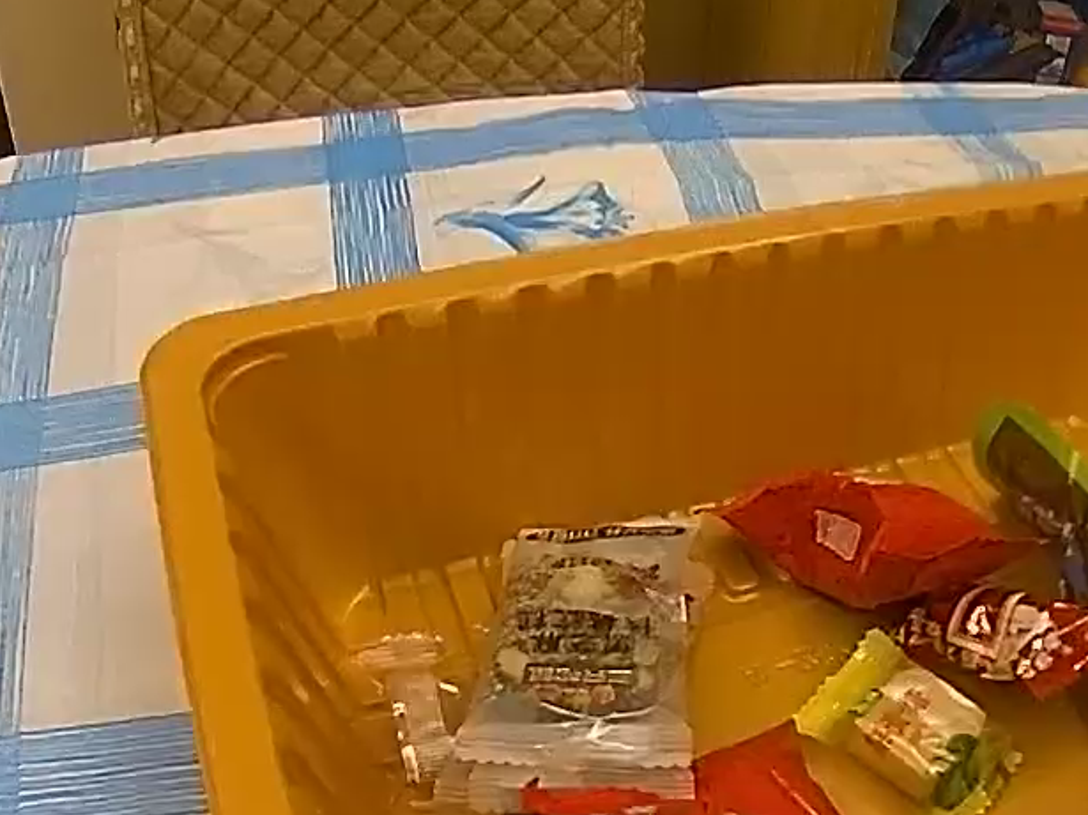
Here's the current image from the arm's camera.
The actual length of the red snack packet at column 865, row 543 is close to sixty-four millimetres.
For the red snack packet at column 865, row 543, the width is twenty-nine millimetres.
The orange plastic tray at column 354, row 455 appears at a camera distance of two hundred eighty-nine millimetres.
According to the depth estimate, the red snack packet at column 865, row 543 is two hundred eighty-three millimetres from the camera.
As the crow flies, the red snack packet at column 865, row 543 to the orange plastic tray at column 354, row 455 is one hundred fourteen millimetres.
